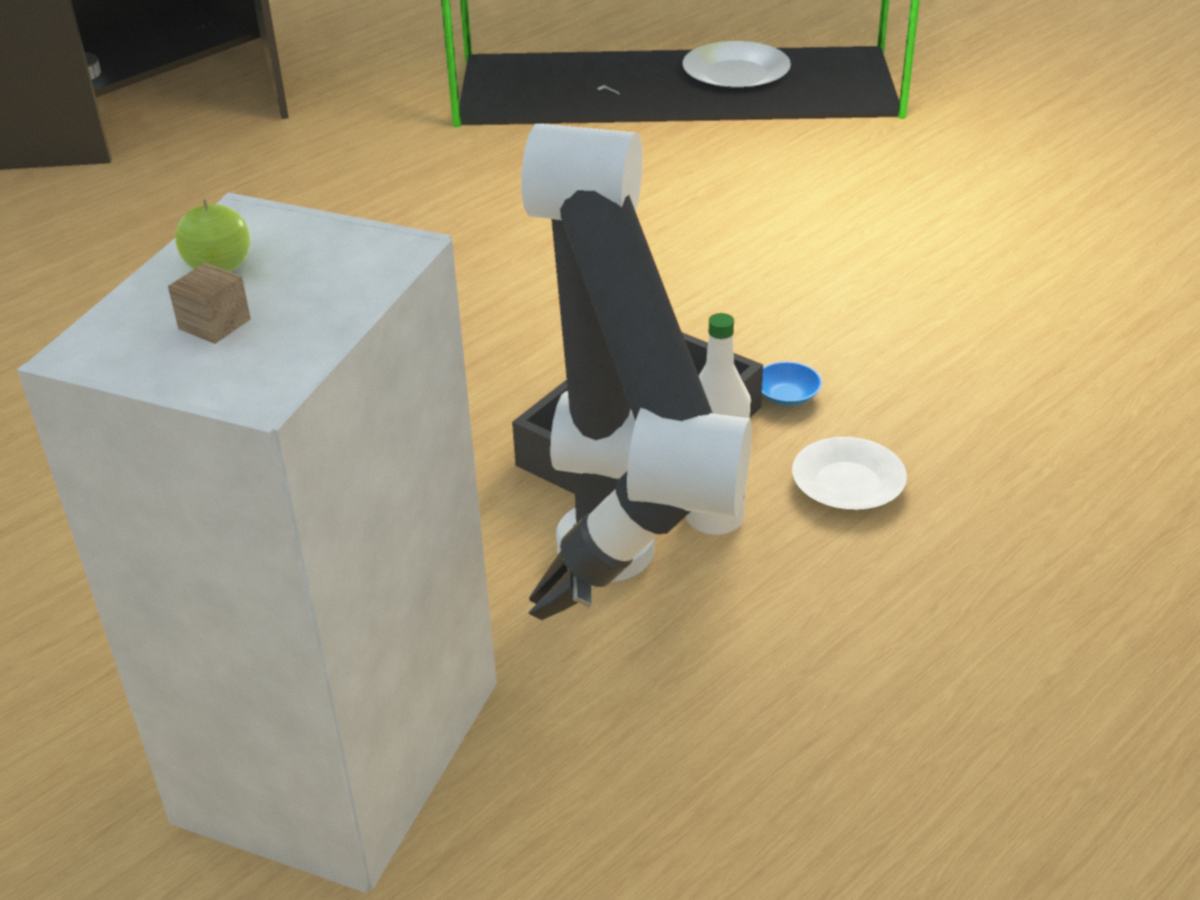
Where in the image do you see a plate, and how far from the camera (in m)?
[849, 473], 1.949 m

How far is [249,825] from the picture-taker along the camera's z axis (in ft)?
4.847

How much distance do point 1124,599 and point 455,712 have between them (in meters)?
0.809

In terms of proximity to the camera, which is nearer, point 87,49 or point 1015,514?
point 1015,514

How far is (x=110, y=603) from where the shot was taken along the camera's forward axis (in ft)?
4.357

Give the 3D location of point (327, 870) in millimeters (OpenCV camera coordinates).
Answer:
(-272, 420, 1472)

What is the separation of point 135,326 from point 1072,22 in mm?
2435

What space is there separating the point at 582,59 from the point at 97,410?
197.6 centimetres

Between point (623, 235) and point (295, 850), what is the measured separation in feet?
2.266

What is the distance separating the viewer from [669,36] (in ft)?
10.061

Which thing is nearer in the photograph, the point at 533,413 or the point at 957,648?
the point at 957,648

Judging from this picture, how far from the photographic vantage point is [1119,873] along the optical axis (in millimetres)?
1466

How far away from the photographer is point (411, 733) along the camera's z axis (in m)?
1.478

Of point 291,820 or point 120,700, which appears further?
point 120,700

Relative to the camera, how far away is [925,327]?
2216mm

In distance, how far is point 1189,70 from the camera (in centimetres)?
288.1

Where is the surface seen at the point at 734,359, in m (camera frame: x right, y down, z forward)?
(0.186, -0.125, 2.036)

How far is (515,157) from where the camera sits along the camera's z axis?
8.756 feet
